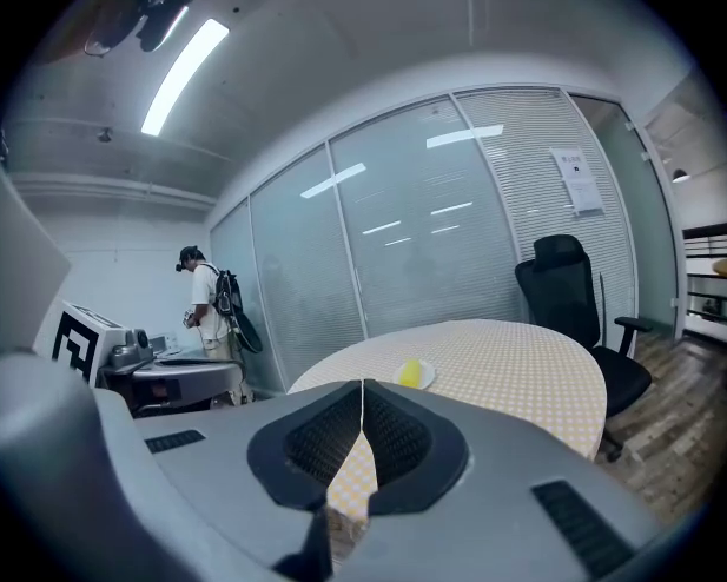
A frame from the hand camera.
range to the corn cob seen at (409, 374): 0.463 meters
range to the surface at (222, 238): 1.917 meters
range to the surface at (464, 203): 0.966 meters
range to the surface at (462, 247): 1.002 meters
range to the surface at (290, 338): 1.565 meters
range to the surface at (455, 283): 1.036 meters
